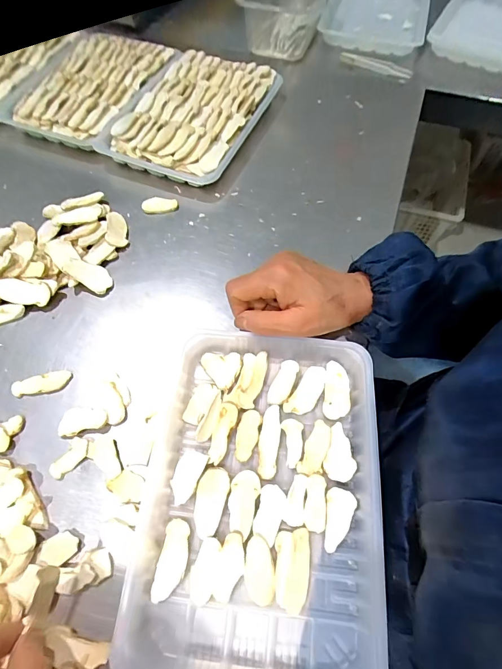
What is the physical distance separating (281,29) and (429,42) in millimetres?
223

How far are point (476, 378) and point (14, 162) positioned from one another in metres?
0.546

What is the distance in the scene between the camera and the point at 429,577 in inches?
7.27

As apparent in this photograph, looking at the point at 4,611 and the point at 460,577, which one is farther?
the point at 4,611

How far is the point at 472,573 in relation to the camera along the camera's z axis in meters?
0.159

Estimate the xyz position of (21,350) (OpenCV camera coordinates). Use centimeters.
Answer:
(-21.0, 1.5, 32.2)

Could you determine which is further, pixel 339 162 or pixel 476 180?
pixel 476 180

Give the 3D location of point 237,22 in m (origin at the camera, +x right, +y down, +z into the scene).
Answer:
(-0.019, -0.456, 0.516)

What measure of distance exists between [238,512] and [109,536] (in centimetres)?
9.2

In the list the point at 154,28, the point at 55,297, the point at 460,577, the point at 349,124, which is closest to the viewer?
the point at 460,577

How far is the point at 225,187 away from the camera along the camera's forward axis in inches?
16.05

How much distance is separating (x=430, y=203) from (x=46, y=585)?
116.8cm

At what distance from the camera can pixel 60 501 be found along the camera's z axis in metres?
0.267

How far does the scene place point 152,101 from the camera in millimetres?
437

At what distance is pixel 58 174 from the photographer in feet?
1.434

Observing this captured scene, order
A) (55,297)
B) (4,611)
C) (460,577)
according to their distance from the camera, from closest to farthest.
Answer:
(460,577) < (4,611) < (55,297)

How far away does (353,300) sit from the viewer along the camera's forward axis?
0.293m

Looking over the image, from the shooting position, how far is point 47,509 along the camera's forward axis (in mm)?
264

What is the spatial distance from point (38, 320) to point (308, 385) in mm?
262

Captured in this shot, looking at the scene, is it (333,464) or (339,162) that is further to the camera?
(339,162)

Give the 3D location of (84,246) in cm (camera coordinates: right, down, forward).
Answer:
(-16.9, -9.0, 35.9)

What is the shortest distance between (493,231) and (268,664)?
1.313m

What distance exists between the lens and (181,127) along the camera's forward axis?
1.330ft
